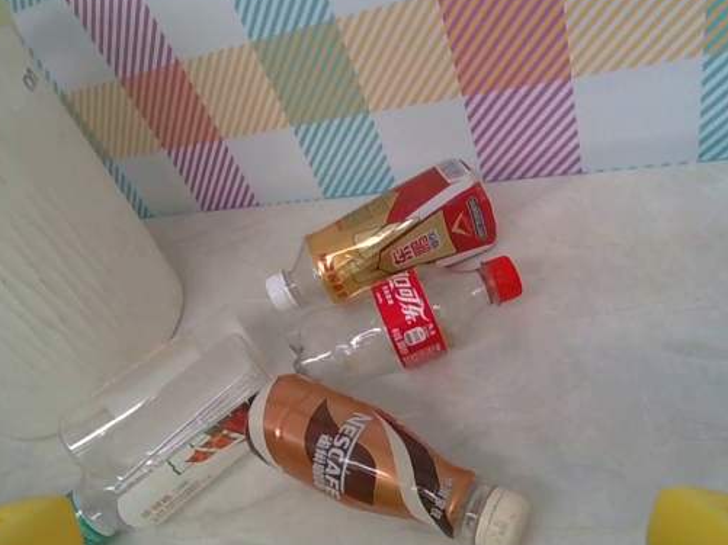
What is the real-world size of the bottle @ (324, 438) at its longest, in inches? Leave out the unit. 6.4
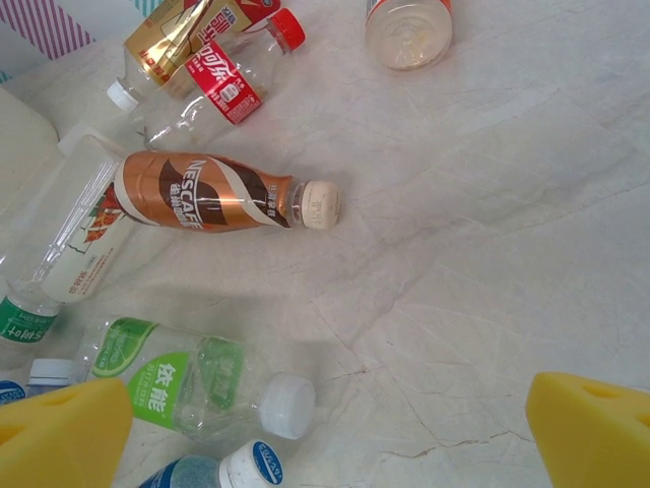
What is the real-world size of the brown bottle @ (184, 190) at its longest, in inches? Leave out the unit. 6.5
